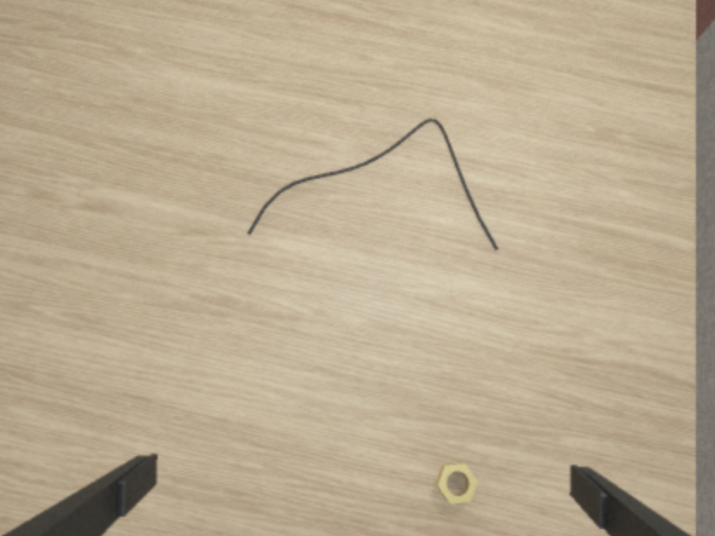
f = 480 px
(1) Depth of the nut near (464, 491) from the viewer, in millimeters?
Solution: ~349 mm
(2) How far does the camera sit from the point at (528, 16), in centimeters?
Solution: ~50 cm
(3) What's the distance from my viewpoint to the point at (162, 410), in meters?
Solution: ~0.38 m
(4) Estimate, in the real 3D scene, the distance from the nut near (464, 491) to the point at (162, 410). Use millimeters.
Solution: ~237 mm
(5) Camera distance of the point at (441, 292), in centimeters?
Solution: ~41 cm
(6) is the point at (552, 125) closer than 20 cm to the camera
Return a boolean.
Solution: false
